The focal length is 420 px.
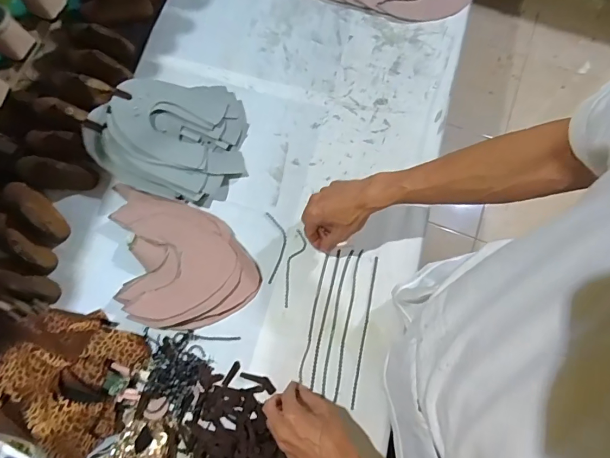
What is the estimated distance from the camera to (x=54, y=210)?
69.8cm

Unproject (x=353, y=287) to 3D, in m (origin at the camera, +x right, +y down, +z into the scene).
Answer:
(0.079, 0.095, 0.679)

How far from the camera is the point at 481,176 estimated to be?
470 mm

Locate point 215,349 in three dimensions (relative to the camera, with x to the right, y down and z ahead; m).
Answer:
(-0.139, 0.186, 0.648)

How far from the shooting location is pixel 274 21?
2.680 ft

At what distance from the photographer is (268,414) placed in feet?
1.87

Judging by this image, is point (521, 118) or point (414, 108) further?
point (521, 118)

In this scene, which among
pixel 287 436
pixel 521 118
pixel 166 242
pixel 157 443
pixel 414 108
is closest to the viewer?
pixel 287 436

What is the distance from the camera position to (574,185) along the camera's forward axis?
41.8 cm

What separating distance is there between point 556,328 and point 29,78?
1.07m

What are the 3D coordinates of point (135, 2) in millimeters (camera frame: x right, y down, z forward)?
(-315, -423, 781)

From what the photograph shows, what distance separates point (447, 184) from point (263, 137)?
14.45 inches

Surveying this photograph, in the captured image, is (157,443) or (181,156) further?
(181,156)

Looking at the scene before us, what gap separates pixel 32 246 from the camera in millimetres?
654

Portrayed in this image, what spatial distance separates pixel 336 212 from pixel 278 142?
0.22m

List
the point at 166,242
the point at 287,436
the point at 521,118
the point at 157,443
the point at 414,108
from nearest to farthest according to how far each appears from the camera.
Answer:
the point at 287,436, the point at 157,443, the point at 166,242, the point at 414,108, the point at 521,118

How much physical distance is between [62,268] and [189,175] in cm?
26.0

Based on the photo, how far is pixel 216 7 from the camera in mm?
799

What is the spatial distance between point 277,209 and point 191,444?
0.38 meters

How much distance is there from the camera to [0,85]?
62.1cm

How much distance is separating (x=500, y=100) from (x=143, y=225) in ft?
5.00

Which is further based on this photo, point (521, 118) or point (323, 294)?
point (521, 118)

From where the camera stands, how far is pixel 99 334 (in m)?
0.60
